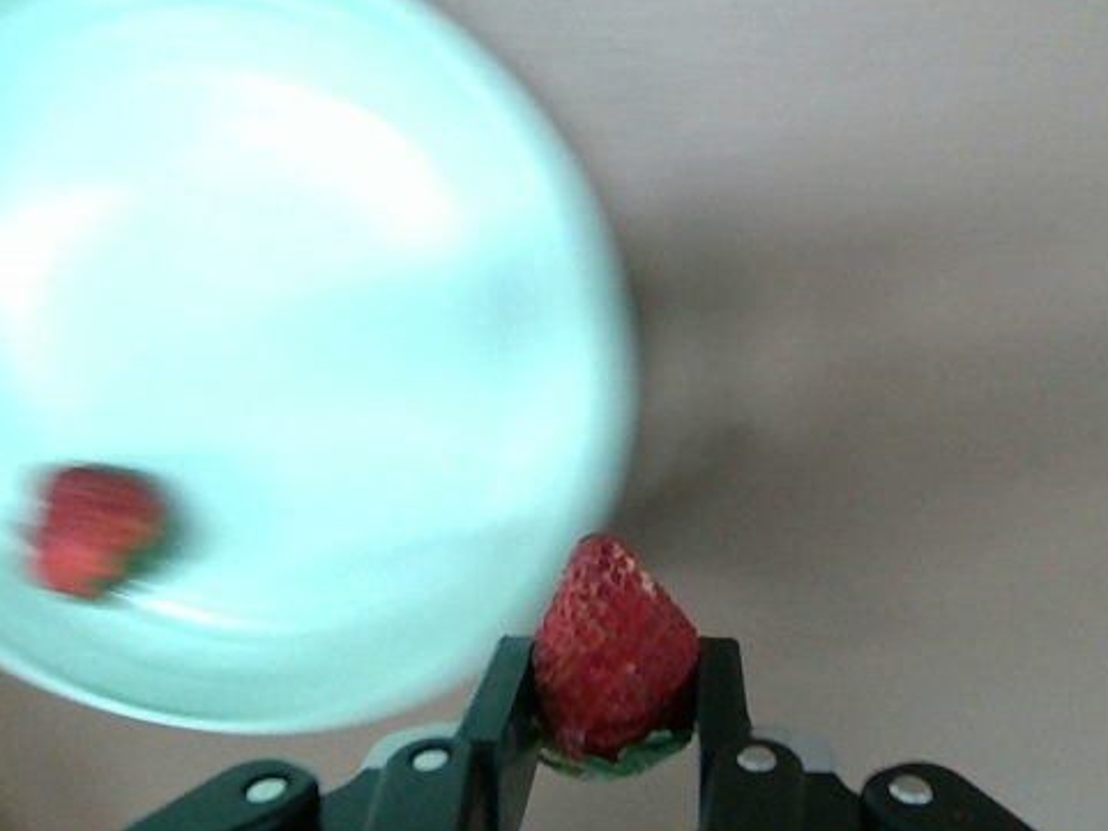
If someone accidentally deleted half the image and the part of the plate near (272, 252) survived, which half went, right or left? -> Right.
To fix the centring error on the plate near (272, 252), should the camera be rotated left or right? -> Left.
